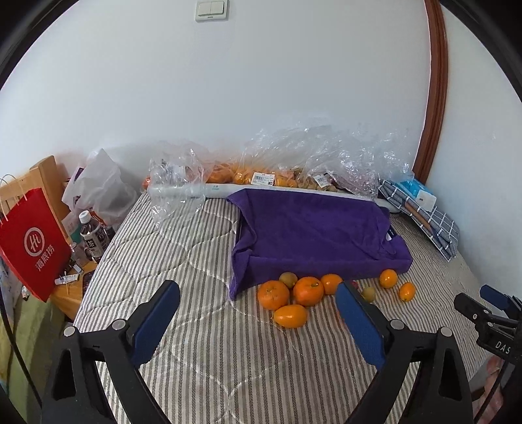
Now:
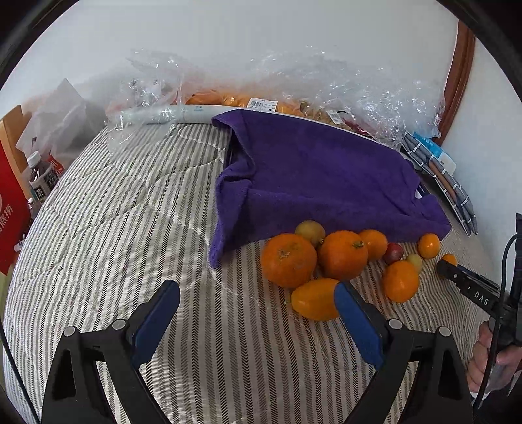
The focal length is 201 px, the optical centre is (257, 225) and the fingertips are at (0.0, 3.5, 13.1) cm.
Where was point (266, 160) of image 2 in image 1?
[265, 230]
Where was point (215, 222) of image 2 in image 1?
[232, 275]
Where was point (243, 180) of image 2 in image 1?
[247, 250]
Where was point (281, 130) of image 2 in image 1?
[276, 203]
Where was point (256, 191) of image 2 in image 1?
[255, 257]
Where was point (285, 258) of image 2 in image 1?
[269, 293]
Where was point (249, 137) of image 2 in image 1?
[252, 212]
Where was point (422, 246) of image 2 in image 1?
[382, 279]
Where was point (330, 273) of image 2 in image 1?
[297, 302]
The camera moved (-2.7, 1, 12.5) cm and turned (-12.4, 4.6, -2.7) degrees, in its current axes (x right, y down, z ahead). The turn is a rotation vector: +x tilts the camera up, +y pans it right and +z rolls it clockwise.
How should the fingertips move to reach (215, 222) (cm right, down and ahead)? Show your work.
Same point in image 1: (232, 275)
Lens distortion: small
With the camera's turn undone = (232, 275) rotated by (12.4, -4.6, 2.7) degrees = (215, 229)
Disparity in y = 229 − 222 = 7 px, too small to triangulate
Estimated depth ≈ 17.9 cm
Right of the camera = (x − centre x) × depth / focal length = (215 − 257) × 17.9 / 201 = -3.7 cm
Down from the camera = (y − centre y) × depth / focal length = (222 − 225) × 17.9 / 201 = -0.3 cm
From the fingertips = (right, down, depth) − fingertips = (-3.7, -0.3, 17.9) − (0.0, 3.5, 13.1) = (-3.7, -3.8, 4.8) cm
If I closed now, would that point be between the fingertips? no
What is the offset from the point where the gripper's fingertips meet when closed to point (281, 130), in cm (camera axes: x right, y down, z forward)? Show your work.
Same point in image 1: (276, 203)
Lens distortion: too large to triangulate
Estimated depth ≈ 28.8 cm
Right of the camera ≈ 3.8 cm
Down from the camera ≈ -14.9 cm
From the fingertips = (right, down, depth) − fingertips = (3.8, -14.9, 28.8) − (0.0, 3.5, 13.1) = (3.8, -18.4, 15.7) cm
If I closed now, would that point be between the fingertips? no
